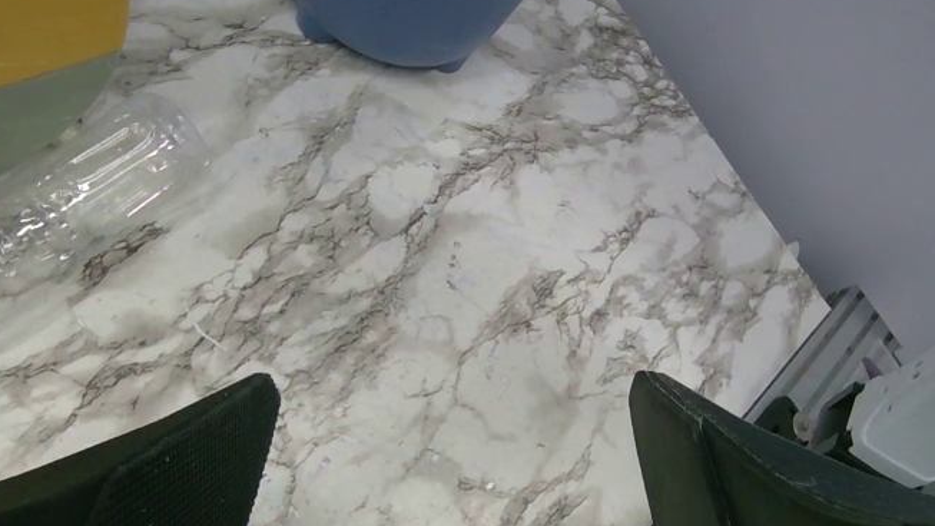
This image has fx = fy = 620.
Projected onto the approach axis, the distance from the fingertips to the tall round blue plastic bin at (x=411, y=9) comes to 361 millimeters.
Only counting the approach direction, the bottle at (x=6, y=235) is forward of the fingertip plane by 183 millimeters.
